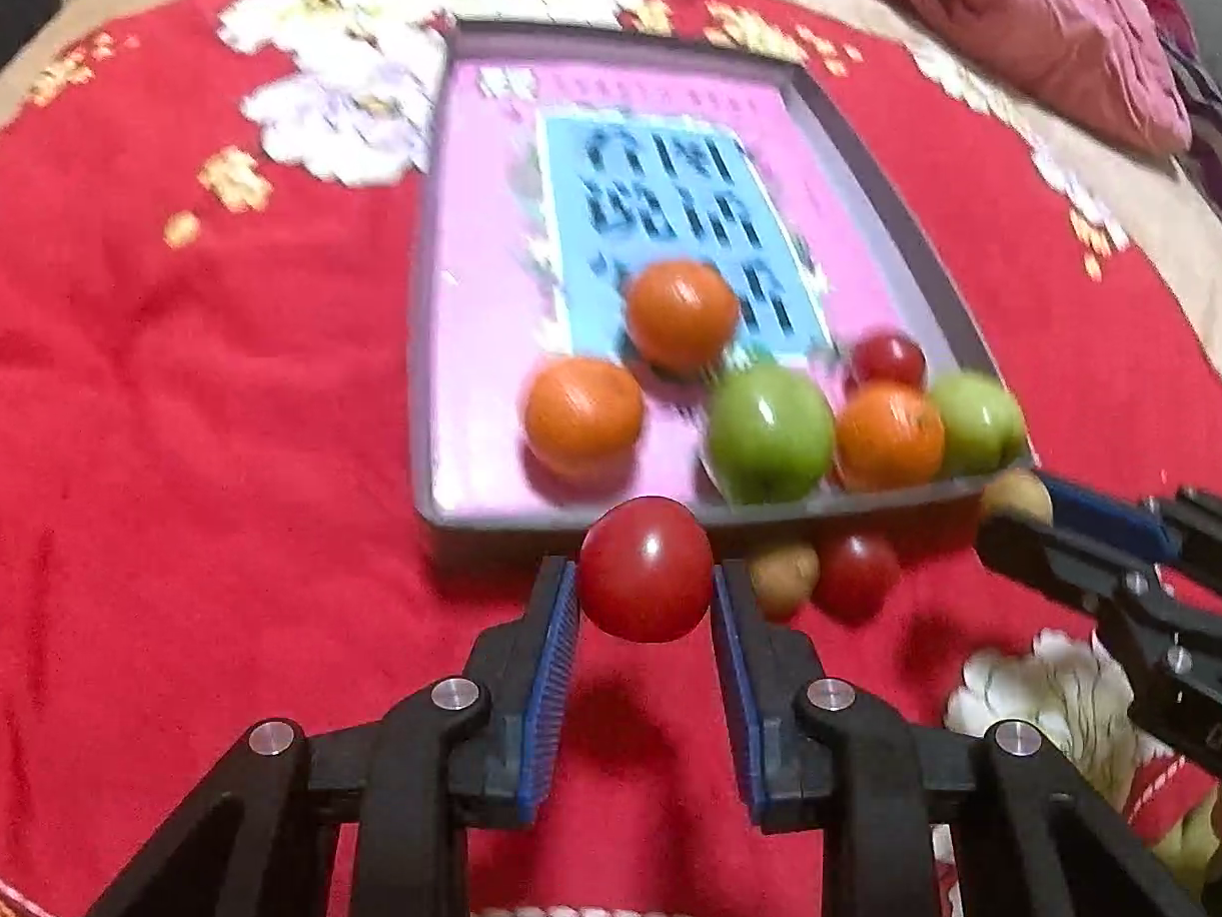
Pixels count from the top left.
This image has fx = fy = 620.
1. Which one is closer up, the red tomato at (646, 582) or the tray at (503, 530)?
red tomato
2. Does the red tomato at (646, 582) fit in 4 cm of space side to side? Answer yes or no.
yes
